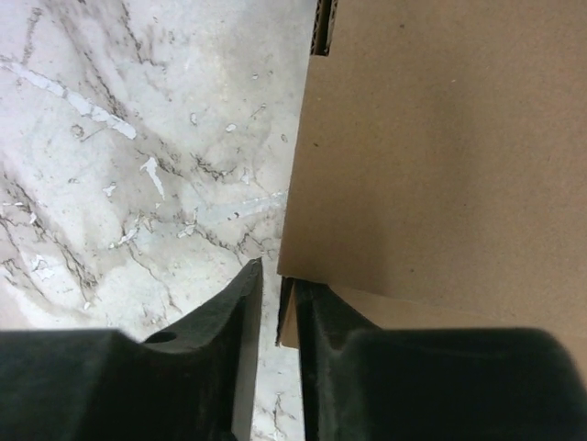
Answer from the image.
(1) How big is the sideways gap from the hand to the brown cardboard box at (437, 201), and which way?
Options: right by 4.3cm | left by 4.3cm
Solution: right by 4.3cm
(2) How far back from the lens is the brown cardboard box?
Options: 9.4cm | 13.5cm
Solution: 9.4cm
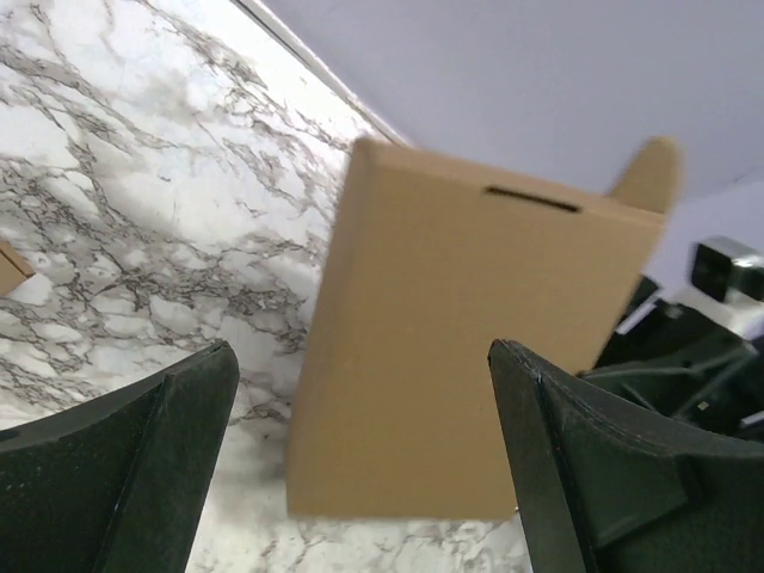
(3) How big is the sideways gap from the hand to the brown cardboard box at (457, 256), and which way?
Options: right by 4.8cm | left by 4.8cm
Solution: right by 4.8cm
(4) How far back from the lens is the brown cardboard box at (457, 256)?
Options: 26.2cm | 47.9cm
Solution: 26.2cm
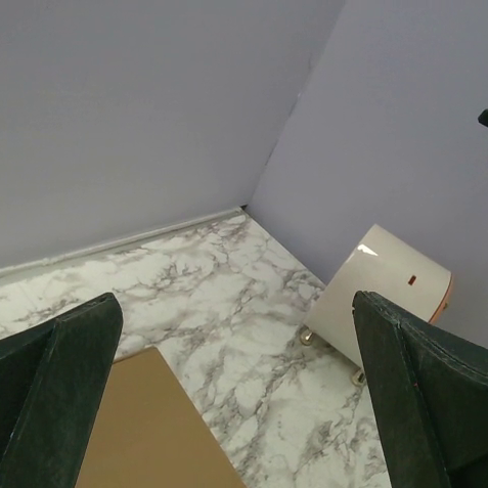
(5) How big is the sideways gap from the hand to the brown cardboard box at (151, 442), and which way?
Options: left by 11.9cm | right by 11.9cm
Solution: left by 11.9cm
(6) How far back from the lens is the brown cardboard box?
Options: 48.4cm | 86.3cm
Solution: 48.4cm
